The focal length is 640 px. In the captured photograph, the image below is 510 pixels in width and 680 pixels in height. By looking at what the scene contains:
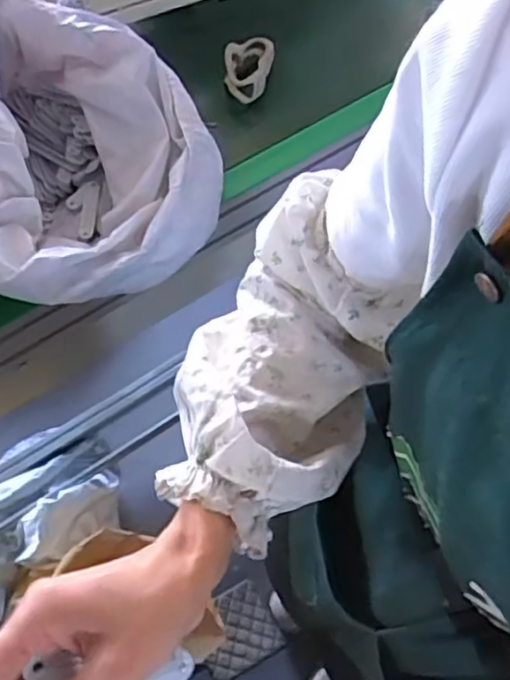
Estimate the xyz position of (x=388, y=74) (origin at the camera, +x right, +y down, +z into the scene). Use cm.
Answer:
(25.4, -50.9, 122.7)

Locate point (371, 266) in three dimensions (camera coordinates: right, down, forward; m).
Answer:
(0.062, -0.040, 0.346)

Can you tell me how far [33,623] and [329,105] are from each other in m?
1.133

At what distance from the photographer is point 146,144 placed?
0.711 metres

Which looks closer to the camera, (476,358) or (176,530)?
(476,358)

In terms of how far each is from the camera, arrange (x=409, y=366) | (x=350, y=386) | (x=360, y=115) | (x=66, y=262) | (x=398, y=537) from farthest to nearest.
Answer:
(x=360, y=115) > (x=66, y=262) > (x=398, y=537) > (x=350, y=386) > (x=409, y=366)

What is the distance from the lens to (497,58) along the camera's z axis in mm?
203

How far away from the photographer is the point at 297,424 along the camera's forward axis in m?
0.385

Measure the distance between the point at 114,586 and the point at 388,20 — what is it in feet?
3.822

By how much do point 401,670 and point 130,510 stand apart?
41.24 inches

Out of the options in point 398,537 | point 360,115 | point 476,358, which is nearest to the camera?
point 476,358

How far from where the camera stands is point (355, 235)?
338 millimetres

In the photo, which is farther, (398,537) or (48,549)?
(48,549)

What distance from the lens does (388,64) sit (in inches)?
48.18

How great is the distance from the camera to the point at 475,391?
24.9 cm

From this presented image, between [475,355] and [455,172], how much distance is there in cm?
6.9

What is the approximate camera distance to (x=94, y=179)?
0.778m

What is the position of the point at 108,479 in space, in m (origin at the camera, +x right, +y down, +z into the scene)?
(-0.314, 0.296, 1.365)

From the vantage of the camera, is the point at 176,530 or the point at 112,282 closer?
the point at 176,530

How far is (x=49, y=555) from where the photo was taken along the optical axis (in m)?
1.265

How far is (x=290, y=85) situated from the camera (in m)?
1.186

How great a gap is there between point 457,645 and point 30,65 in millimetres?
763

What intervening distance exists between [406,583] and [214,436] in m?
0.187
